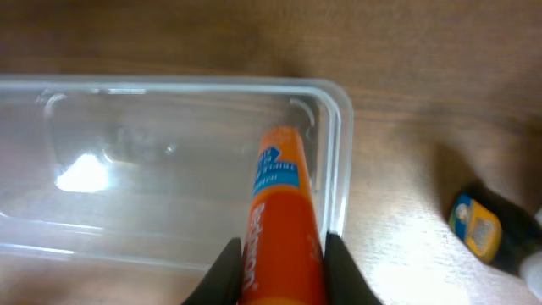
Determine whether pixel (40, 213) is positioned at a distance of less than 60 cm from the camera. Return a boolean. true
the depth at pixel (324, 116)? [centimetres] 25.7 cm
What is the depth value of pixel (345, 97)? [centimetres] 25.0 cm
